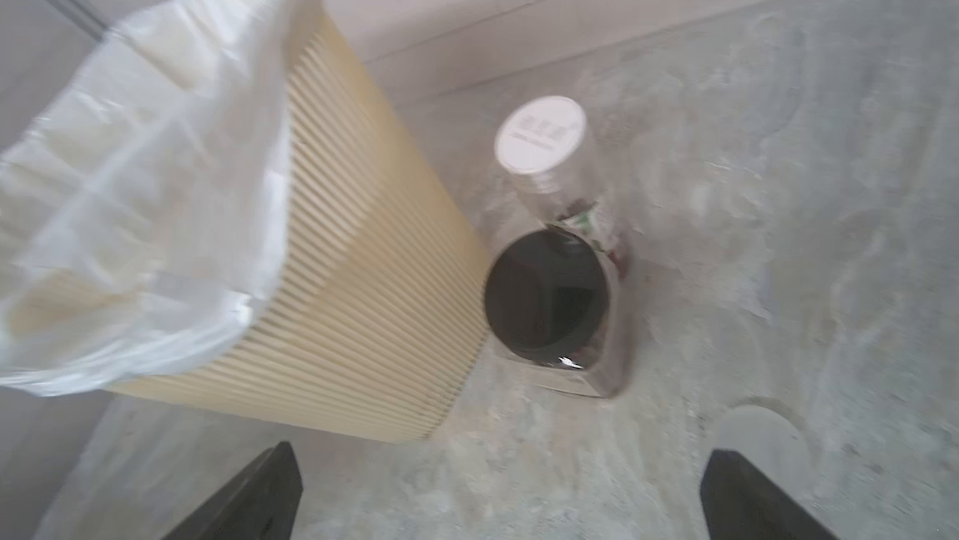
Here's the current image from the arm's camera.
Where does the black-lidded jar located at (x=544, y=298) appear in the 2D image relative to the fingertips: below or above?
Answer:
above
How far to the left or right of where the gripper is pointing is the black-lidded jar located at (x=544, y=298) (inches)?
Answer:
right by 1.1in
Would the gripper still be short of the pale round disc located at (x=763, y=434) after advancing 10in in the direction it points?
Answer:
no
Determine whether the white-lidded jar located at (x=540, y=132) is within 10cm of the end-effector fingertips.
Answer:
no
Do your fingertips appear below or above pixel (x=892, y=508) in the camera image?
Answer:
above
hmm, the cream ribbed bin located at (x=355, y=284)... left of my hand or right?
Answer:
left
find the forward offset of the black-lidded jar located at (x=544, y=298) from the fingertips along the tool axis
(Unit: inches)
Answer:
about 6.8in
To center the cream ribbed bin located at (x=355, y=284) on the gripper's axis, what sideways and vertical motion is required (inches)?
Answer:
left by 3.6in, down by 2.5in
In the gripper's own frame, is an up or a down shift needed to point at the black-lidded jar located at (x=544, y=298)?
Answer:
down
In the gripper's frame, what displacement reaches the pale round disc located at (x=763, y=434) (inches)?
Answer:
right by 6.9in, down by 6.0in, forward by 5.3in
